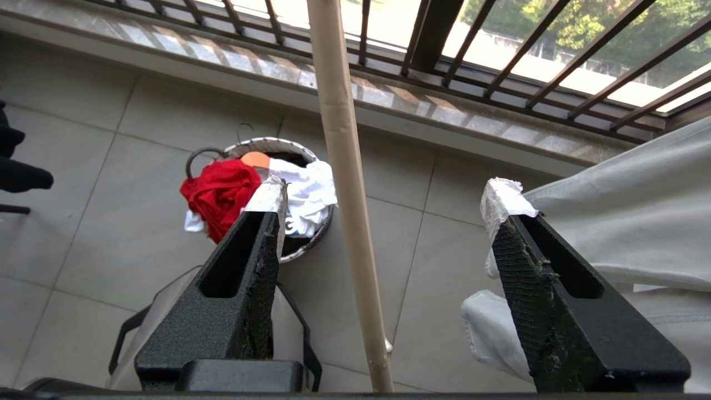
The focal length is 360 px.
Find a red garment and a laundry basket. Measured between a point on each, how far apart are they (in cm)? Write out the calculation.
Red garment: at (218, 192), depth ≈ 91.0 cm
Laundry basket: at (278, 148), depth ≈ 103.5 cm
Gap in the image plane ≈ 17.9 cm
Depth gap = 103.5 - 91.0 = 12.5 cm
Straight-line distance = √(gap in the image plane² + depth gap²) = √(17.9² + 12.5²) = 21.8 cm
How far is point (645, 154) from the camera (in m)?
0.495
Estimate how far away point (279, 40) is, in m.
1.055
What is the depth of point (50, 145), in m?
1.341
